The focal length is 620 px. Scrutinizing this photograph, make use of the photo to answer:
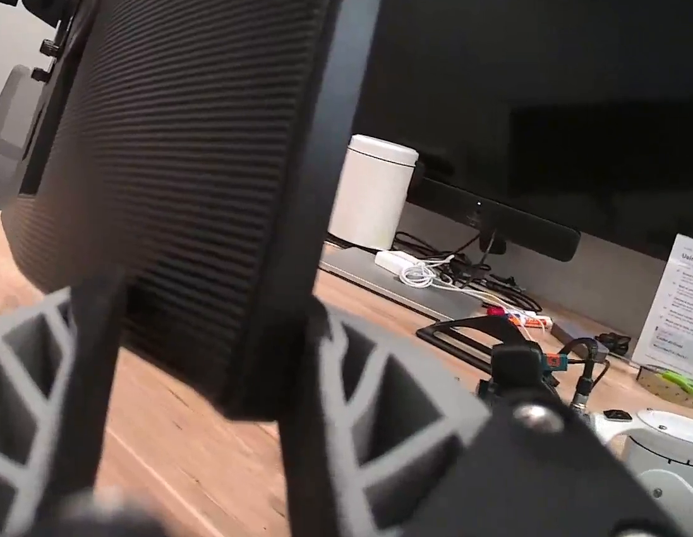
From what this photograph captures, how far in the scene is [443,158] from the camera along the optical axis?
160.5cm

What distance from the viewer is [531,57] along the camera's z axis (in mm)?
1467

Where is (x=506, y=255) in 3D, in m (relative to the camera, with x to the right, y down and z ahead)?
(0.403, -0.028, 1.647)

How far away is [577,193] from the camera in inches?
57.77

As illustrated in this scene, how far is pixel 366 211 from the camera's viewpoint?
1526 millimetres

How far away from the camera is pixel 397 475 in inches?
3.36

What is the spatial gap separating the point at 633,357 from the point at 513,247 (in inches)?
15.74

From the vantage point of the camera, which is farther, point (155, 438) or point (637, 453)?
point (155, 438)

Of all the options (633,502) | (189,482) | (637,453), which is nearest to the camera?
(633,502)

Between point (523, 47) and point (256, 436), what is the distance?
1.17 m

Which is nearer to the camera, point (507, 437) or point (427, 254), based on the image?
point (507, 437)

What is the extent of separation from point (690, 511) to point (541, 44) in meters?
1.22

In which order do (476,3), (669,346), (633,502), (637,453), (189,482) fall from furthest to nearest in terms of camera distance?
(476,3)
(669,346)
(189,482)
(637,453)
(633,502)

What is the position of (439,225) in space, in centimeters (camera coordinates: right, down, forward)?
(25.1, -10.8, 170.5)

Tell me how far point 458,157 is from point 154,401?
1.11 meters

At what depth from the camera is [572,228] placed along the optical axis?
148.2 cm

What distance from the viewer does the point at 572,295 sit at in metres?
1.59

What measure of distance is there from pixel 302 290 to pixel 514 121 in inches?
58.93

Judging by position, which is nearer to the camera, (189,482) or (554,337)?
(189,482)

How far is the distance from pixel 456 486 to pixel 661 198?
147.6 cm

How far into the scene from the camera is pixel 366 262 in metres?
1.43

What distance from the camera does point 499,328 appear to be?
47.38 inches

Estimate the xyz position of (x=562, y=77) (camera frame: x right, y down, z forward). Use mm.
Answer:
(506, -422, 1445)
